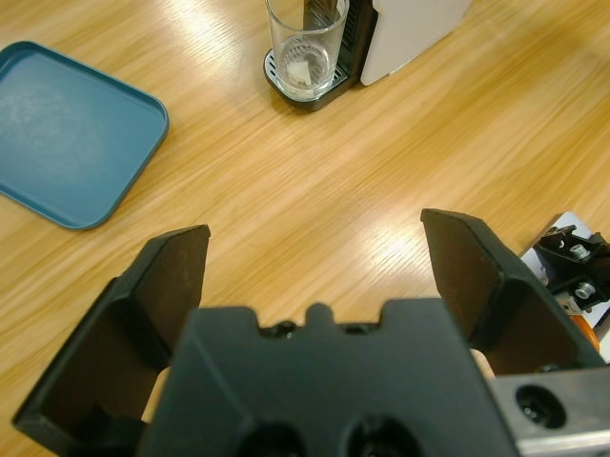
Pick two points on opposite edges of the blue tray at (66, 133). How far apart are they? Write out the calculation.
Physical size ~ 17.4 cm
Opposite edges: (29, 207), (94, 69)
Apparent size = sqrt((94 - 29)**2 + (207 - 69)**2) = 153 px
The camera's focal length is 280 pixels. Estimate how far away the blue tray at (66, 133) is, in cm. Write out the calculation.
Depth = focal length * physical size / apparent size = 280 * 17.4 / 153 = 31.8 cm
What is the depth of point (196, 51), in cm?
34.7
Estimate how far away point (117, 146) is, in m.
0.313
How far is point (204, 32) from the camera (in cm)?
35.3
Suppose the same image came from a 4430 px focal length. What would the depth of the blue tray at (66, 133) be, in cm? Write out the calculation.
Depth = focal length * physical size / apparent size = 4430 * 17.4 / 153 = 503.8 cm
